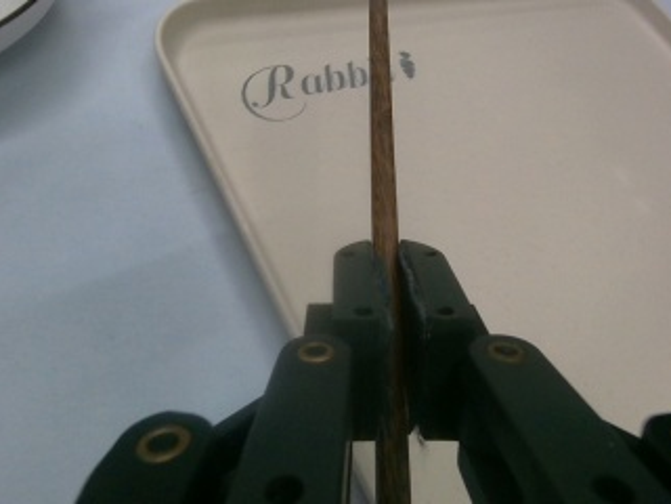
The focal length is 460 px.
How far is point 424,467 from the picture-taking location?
15.3cm

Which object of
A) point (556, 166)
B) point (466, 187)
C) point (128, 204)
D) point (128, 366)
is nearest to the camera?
point (128, 366)

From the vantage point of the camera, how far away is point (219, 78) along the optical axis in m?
0.20

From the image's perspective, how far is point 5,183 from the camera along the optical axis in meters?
0.16

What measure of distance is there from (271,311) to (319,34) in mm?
150

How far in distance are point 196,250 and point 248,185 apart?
0.03 metres

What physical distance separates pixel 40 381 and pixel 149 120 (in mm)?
105

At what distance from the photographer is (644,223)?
0.797ft

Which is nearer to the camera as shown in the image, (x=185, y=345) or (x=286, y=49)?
(x=185, y=345)

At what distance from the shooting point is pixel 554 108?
0.867 ft

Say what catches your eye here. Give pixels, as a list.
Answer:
- chopstick [380,127]

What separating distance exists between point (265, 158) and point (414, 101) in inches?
3.52

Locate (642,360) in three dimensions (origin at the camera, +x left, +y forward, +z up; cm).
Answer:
(-13.8, 20.1, -4.9)

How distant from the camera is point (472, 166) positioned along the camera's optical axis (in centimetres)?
22.3

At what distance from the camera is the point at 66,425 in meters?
0.13

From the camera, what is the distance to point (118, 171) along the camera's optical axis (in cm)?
17.1

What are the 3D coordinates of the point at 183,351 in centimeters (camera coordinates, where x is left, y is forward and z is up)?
(5.0, 14.9, -3.3)
